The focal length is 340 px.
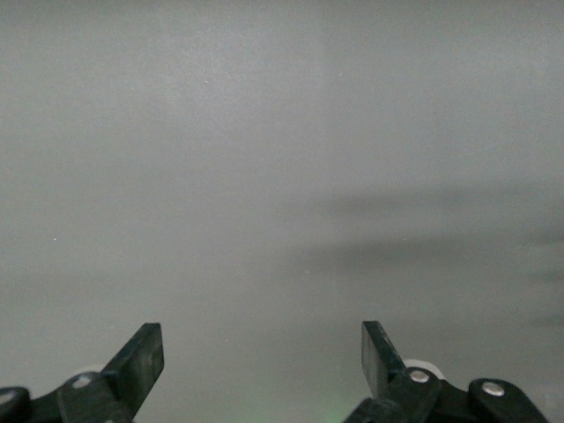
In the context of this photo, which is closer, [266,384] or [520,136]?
[520,136]

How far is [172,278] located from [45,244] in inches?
8.05

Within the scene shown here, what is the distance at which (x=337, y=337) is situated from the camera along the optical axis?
0.562 meters

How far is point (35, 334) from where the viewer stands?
57.2cm

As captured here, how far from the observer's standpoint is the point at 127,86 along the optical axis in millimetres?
470

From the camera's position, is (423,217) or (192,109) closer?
(192,109)

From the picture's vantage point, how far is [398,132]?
478 mm

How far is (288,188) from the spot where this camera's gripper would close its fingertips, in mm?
352

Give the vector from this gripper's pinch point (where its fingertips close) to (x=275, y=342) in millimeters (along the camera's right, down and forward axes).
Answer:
(-5, 149, 403)

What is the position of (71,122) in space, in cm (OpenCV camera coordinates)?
(-30.4, -13.2, 48.3)

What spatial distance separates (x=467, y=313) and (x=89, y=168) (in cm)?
62.6

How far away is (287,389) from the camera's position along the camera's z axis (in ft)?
1.936

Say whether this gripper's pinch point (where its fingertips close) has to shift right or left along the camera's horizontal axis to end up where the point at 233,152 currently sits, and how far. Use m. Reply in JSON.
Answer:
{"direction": "left", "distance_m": 0.064}

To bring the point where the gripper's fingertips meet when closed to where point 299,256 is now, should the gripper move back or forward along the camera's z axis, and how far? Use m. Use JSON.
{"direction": "forward", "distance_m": 0.364}

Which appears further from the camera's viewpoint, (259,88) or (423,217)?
(423,217)

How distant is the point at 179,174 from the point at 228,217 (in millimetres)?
95

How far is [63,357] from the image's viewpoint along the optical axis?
1.912 ft

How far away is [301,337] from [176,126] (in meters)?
0.382

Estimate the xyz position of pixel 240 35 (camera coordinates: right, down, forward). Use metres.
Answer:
(-0.059, -0.239, 0.451)

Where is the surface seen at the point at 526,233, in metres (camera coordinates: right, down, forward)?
(0.365, 0.027, 0.511)

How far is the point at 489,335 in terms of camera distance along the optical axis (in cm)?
55.5

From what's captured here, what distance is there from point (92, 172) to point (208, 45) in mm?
248

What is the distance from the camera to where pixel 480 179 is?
0.492 m

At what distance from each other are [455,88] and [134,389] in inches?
19.79

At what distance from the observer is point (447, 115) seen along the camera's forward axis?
47.1 cm
